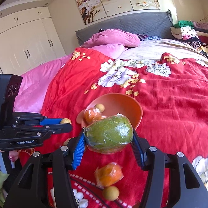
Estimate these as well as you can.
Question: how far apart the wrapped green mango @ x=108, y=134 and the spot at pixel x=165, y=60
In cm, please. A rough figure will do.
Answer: about 45 cm

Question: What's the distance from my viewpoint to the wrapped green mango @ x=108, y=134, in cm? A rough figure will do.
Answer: about 9 cm

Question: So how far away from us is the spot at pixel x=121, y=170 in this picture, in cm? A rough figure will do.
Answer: about 13 cm

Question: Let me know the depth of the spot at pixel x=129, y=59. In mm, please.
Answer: about 585 mm

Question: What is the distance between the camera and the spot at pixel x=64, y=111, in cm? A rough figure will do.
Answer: about 33 cm

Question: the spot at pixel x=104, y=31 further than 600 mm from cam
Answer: yes

